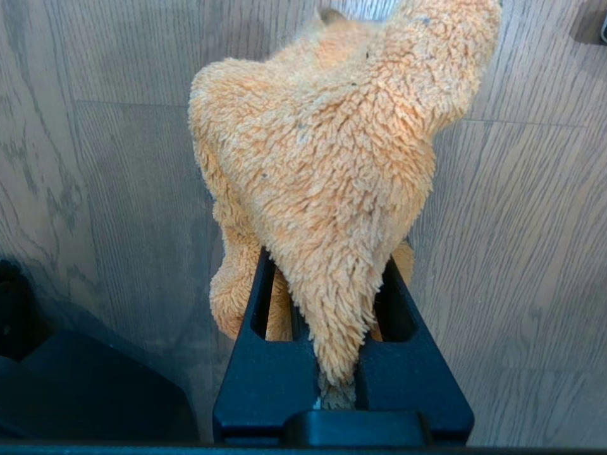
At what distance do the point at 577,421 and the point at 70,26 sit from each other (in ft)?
2.47

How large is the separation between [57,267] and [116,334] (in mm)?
106

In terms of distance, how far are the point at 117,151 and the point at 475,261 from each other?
1.289ft

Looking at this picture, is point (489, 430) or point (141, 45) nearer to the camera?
point (141, 45)

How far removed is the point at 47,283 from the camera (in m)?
0.45

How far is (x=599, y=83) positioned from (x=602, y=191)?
112 millimetres

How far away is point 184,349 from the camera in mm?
498

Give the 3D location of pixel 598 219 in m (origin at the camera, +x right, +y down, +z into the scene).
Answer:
(0.308, -0.008, 0.437)

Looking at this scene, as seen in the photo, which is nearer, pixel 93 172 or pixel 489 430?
pixel 93 172

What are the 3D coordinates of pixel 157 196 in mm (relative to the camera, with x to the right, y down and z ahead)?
(-148, -31, 406)

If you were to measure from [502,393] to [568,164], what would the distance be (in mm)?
313

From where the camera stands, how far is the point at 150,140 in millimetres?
379

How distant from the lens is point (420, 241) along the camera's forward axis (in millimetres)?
445

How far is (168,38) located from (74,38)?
0.261ft

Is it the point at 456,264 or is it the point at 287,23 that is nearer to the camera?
the point at 287,23

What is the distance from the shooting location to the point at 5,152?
0.38 metres

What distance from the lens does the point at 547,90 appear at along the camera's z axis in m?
0.37

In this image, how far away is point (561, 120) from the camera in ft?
1.27

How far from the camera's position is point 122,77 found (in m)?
0.35

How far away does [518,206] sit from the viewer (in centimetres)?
42.8

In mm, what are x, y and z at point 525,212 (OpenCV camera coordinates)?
(229, -15, 432)
